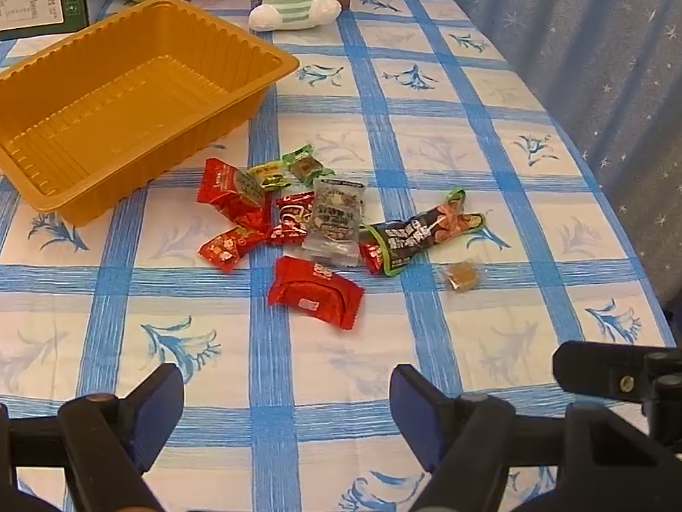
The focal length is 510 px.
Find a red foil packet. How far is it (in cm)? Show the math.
Location: (309, 287)
Endpoints: (274, 277), (358, 306)
Apparent size = sqrt((358 - 274)**2 + (306 - 277)**2) = 89 px
Real size ~ 6.4 cm
Depth = focal length * real size / apparent size = 510 * 6.4 / 89 = 36.7 cm
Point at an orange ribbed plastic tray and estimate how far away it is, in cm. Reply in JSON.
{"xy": [99, 113], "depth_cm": 49.3}
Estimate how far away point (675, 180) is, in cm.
101.9
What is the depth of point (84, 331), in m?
0.346
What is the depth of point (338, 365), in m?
0.342
